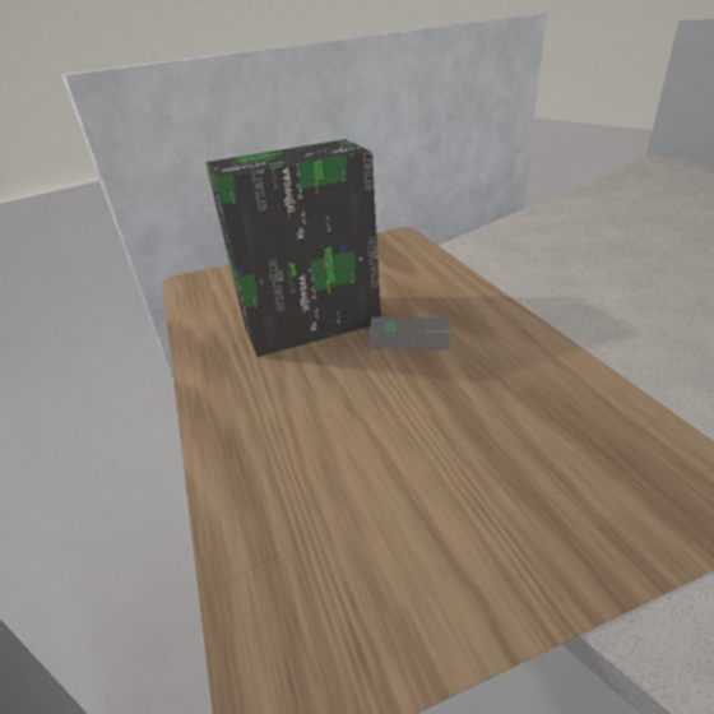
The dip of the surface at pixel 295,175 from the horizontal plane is 90 deg.
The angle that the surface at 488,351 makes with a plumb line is 90 deg.
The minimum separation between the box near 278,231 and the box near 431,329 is 1.8 centimetres.
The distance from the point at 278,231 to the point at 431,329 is 19.6 centimetres.
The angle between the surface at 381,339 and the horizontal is 90 deg.
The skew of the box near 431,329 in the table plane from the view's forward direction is 80 deg.
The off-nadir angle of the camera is 55 deg.
